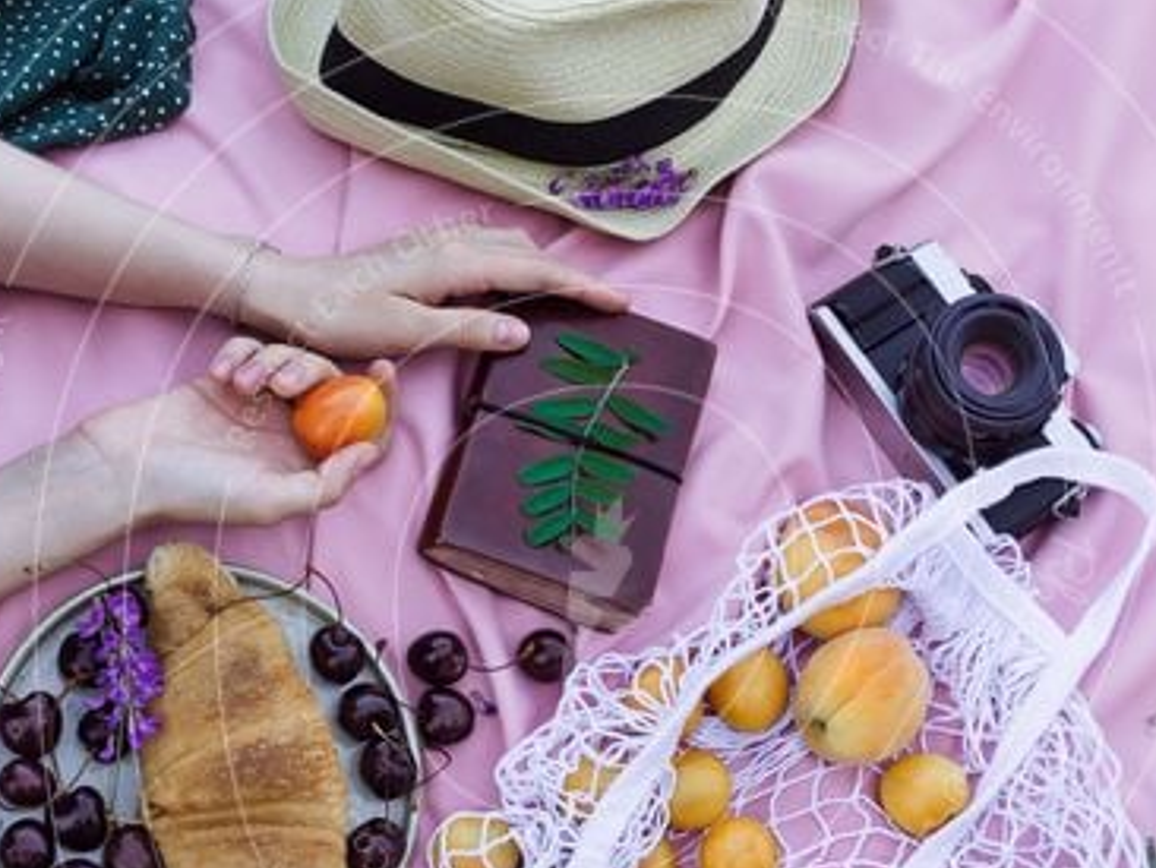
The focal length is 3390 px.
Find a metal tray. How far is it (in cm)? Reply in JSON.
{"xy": [131, 796], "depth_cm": 148.1}
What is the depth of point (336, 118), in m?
1.543
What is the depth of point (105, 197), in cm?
151.0
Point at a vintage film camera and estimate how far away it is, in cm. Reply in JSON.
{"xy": [955, 377], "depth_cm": 148.8}
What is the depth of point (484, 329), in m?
1.507
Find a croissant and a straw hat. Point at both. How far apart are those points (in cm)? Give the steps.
Croissant: pixel (241, 778), depth ≈ 143.5 cm
Straw hat: pixel (570, 11), depth ≈ 146.8 cm
Difference in the image plane ≈ 35.9 cm
Depth difference = 146.8 - 143.5 = 3.3 cm
Total distance = sqrt(difference in the image plane^2 + depth difference^2) = sqrt(35.9^2 + 3.3^2) = 36.1 cm
